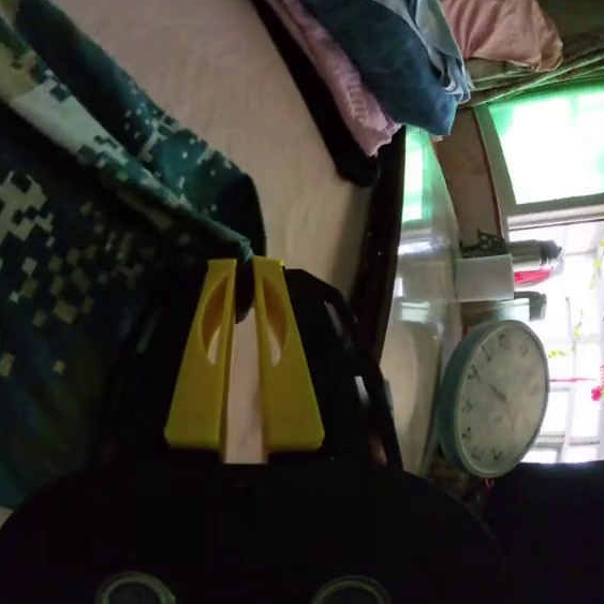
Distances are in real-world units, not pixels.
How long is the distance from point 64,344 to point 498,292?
84.9 cm

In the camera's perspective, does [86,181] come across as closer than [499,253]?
Yes

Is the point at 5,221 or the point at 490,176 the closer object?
the point at 5,221

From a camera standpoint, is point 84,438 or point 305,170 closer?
point 84,438

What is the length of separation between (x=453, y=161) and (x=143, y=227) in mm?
1422

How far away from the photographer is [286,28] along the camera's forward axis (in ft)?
0.834

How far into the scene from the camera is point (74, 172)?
0.116 m

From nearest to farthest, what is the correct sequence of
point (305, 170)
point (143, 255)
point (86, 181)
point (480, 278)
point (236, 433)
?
point (86, 181), point (143, 255), point (236, 433), point (305, 170), point (480, 278)

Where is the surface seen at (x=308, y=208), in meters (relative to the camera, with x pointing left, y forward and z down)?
(-0.008, 0.304, -0.097)

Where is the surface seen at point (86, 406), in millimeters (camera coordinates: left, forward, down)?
(114, 132, 62)

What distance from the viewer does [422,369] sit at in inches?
19.17

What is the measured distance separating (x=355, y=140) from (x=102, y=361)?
348 millimetres

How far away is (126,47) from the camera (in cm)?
13.4

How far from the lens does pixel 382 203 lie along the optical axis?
1.372 feet

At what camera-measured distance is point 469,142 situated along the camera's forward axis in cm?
118.6

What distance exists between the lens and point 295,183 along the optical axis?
287 mm

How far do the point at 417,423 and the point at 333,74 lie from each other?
531 mm

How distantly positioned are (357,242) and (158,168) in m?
0.294

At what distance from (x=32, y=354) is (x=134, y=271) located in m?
0.073

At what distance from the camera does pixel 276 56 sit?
10.37 inches

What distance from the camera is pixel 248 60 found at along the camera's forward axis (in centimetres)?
23.0

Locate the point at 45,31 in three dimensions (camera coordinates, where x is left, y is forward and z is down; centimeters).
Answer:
(14.0, 8.1, -15.4)

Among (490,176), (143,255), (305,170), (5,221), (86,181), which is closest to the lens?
(5,221)
